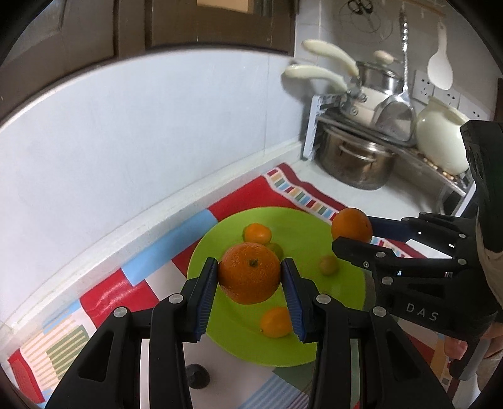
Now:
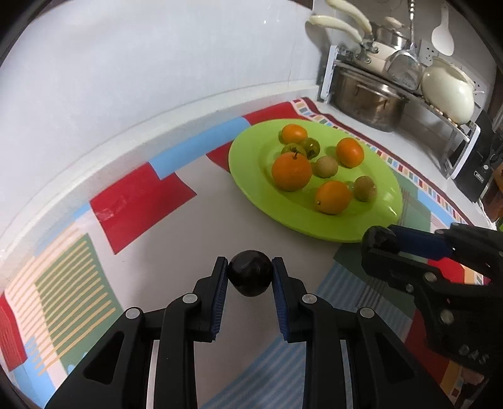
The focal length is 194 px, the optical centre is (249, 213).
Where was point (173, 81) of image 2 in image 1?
[130, 189]
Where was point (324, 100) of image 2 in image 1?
[308, 158]
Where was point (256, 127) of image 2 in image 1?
[222, 224]
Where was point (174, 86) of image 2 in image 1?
[132, 194]
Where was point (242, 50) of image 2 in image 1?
[202, 134]
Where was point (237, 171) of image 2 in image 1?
hidden
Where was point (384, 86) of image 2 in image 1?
[371, 145]
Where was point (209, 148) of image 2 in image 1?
[175, 252]
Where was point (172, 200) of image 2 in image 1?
[143, 308]
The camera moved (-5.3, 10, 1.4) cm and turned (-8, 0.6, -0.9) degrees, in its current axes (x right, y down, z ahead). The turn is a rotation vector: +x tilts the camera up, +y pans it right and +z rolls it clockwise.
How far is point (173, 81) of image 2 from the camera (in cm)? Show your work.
In image 1: (130, 189)
Lens distortion: too large to triangulate
Estimated depth ~ 17.8 cm
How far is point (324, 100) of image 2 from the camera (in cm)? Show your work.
In image 1: (308, 158)
Lens distortion: too large to triangulate
Estimated depth ~ 41.0 cm
